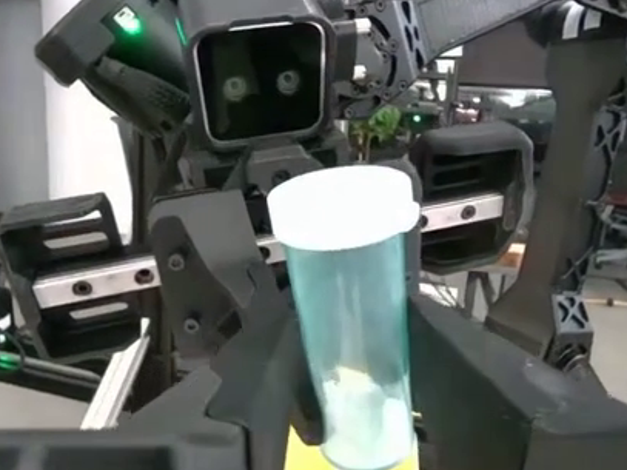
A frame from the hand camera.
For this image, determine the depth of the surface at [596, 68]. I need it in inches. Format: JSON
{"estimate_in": 14.4}
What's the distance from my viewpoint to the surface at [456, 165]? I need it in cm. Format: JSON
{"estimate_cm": 19.0}
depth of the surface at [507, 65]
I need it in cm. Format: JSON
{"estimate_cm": 368.9}
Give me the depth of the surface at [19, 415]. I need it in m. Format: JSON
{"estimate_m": 1.857}
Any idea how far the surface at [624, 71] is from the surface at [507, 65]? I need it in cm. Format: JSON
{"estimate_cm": 372.4}
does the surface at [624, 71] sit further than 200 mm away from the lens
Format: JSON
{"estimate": true}
